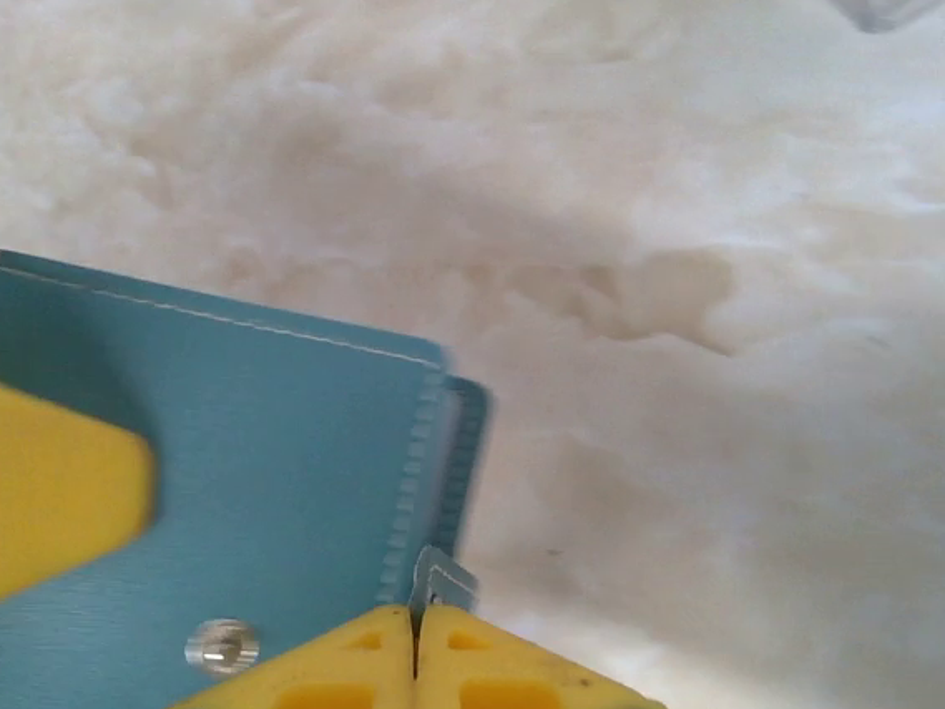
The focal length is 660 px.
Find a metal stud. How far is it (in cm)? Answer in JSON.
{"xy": [221, 648], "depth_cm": 9.8}
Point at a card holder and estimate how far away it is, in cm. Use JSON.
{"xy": [248, 455], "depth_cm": 10.0}
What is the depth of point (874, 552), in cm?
14.1
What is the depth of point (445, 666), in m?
0.073
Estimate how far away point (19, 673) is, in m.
0.098
